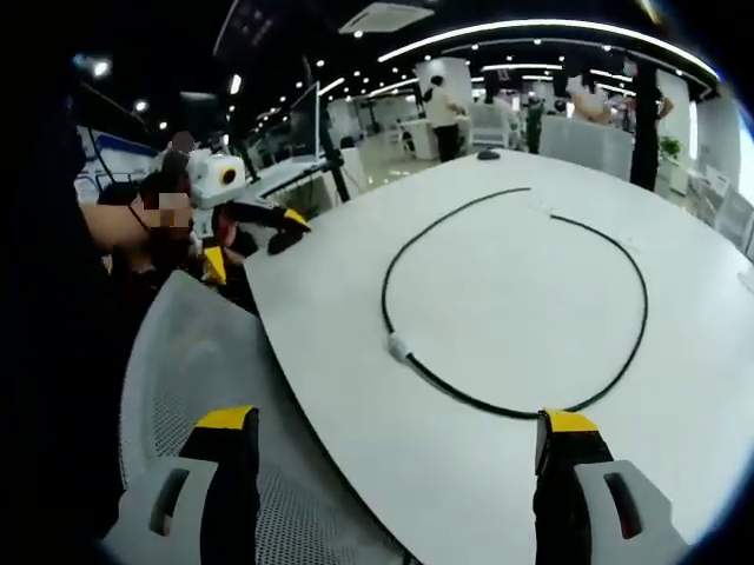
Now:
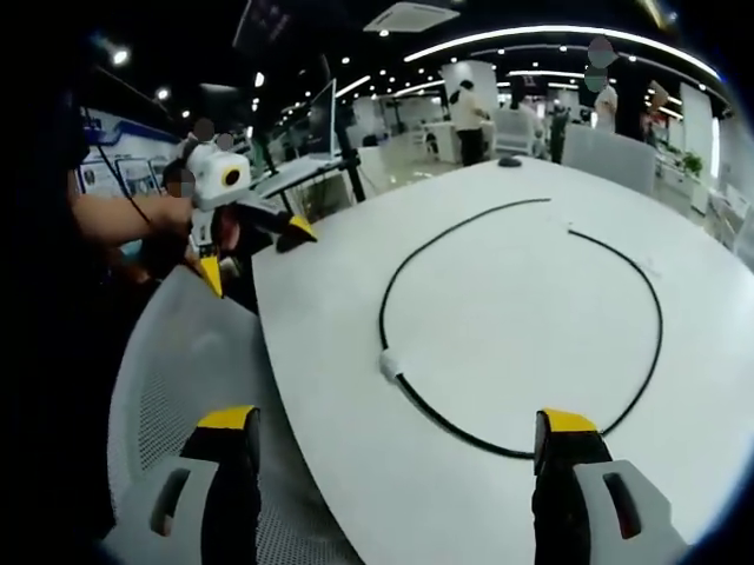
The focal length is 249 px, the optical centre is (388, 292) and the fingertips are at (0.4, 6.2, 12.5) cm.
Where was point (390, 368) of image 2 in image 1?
[399, 350]
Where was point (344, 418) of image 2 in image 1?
[359, 399]
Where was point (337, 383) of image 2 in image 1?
[348, 367]
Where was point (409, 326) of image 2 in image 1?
[409, 311]
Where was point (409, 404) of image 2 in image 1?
[422, 381]
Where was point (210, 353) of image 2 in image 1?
[215, 351]
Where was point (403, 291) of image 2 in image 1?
[401, 279]
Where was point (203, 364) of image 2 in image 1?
[209, 362]
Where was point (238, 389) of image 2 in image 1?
[245, 384]
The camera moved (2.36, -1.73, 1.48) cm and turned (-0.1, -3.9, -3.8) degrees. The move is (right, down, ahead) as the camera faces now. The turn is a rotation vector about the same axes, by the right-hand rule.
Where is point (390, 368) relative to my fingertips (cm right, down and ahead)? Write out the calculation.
In image 1: (399, 350)
Lens distortion: small
Corrected for the turn = (399, 350) rotated by (0.1, 3.9, 3.8) degrees = (412, 351)
Shift in x = 412 - 390 = 22 px
Pixels from centre = 412 - 388 = 24 px
Depth = (focal length × move right - pixels from centre × move ahead) / shift = (249 × 2.36 - 24 × 1.48) / 22 = (587.64 - 35.52) / 22 = 552.12 / 22 = 25.1 cm
Right of the camera ≈ 0.2 cm
Down from the camera ≈ 7.9 cm
From the fingertips = (right, down, depth) - fingertips = (0.2, 7.9, 25.1) - (0.4, 6.2, 12.5) = (-0.2, 1.7, 12.6) cm
Would the fingertips close on that exact spot? no
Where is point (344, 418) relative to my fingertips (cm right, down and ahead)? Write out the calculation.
In image 1: (359, 399)
Lens distortion: too large to triangulate
Depth by eye ≈ 22.4 cm
Right of the camera ≈ -4.4 cm
Down from the camera ≈ 12.6 cm
From the fingertips = (right, down, depth) - fingertips = (-4.4, 12.6, 22.4) - (0.4, 6.2, 12.5) = (-4.8, 6.4, 9.9) cm
Would the fingertips close on that exact spot? no
